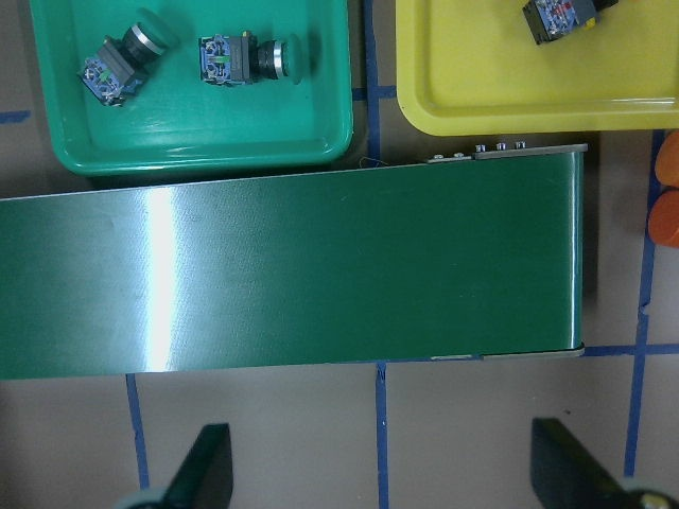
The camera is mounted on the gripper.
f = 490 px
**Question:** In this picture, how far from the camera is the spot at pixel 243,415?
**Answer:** 483 mm.

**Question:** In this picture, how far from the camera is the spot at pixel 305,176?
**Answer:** 364 mm.

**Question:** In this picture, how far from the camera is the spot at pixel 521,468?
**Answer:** 481 mm.

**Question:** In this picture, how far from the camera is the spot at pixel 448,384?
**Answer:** 465 mm.

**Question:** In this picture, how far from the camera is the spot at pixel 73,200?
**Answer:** 375 mm.

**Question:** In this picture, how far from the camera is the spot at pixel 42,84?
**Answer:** 403 mm.

